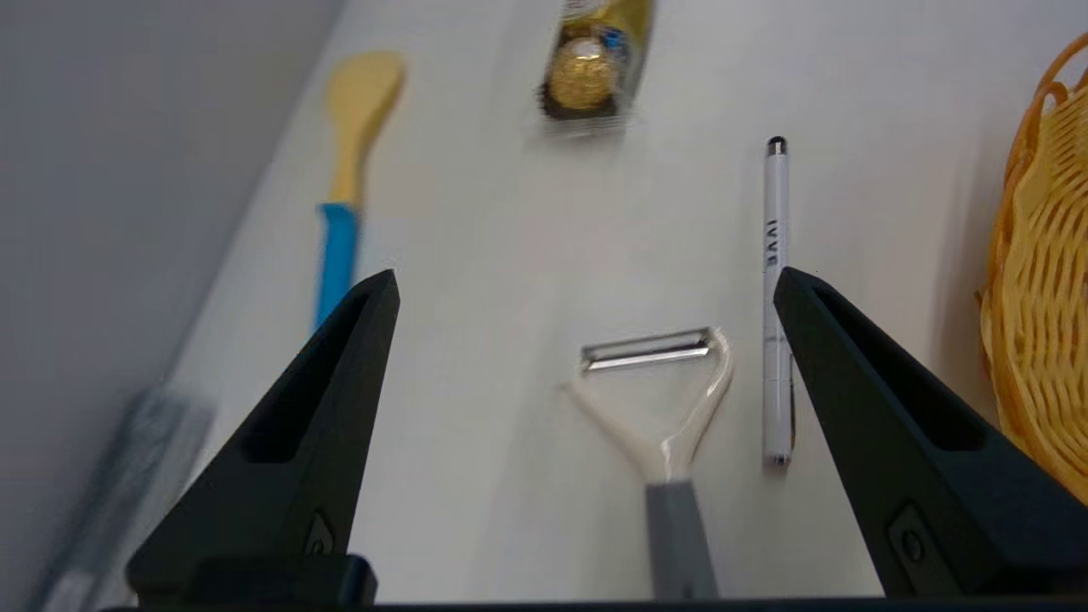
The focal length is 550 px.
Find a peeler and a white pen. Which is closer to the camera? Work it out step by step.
Peeler: pixel (659, 451), depth ≈ 21.7 cm
White pen: pixel (776, 164), depth ≈ 24.4 cm
Compare the depths: 21.7 < 24.4
Closer: peeler
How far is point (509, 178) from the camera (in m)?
0.274
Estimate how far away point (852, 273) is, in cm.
22.6
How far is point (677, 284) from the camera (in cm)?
24.0
